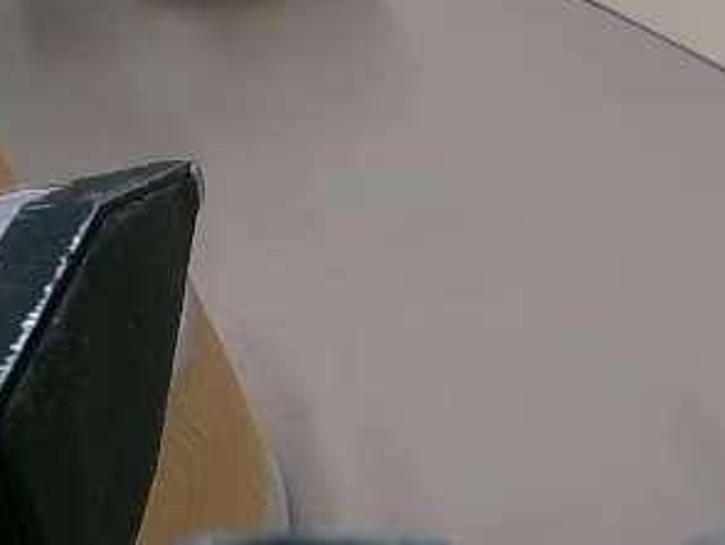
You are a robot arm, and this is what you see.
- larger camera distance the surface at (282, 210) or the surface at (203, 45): The surface at (203, 45).
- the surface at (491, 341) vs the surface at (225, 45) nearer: The surface at (491, 341).
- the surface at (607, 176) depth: 11.4 inches.
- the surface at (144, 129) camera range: 12.0 inches.
